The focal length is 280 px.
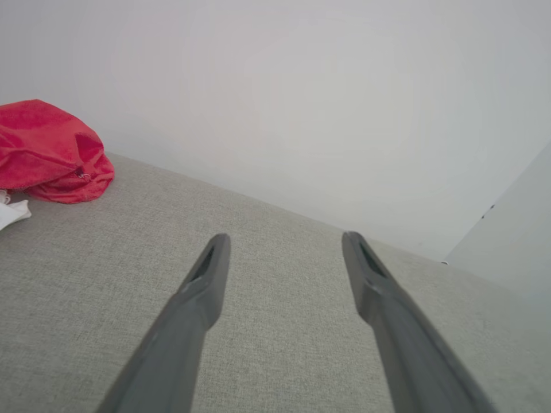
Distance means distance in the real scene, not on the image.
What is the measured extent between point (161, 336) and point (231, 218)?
0.996ft

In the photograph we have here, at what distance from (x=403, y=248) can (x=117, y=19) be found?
31.43 inches

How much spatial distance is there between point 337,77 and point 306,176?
0.212m

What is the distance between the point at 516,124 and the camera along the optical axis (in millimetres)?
593

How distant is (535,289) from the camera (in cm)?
96.0

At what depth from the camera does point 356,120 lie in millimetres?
564

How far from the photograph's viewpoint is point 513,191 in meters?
0.728

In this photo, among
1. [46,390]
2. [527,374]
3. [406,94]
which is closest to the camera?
[46,390]

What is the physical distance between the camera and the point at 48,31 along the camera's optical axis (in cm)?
46.4

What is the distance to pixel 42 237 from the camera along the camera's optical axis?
0.248 m

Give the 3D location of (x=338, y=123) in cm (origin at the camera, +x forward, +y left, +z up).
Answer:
(56.6, -12.8, 16.8)

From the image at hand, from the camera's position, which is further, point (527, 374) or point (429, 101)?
point (429, 101)

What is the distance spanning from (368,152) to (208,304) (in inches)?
23.09

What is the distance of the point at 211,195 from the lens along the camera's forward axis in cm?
40.4

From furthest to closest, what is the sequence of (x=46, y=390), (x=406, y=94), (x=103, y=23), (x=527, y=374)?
1. (x=406, y=94)
2. (x=103, y=23)
3. (x=527, y=374)
4. (x=46, y=390)

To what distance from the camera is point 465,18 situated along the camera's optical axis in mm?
479

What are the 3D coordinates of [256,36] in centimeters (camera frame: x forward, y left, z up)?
(47.5, 3.3, 29.1)

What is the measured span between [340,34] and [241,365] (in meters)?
0.515

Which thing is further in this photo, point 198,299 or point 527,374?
point 527,374

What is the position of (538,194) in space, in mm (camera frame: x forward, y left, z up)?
(740, -731, 34)

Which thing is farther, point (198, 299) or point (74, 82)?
point (74, 82)

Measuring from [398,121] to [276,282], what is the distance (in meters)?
0.450

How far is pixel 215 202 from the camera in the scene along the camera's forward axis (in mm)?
390
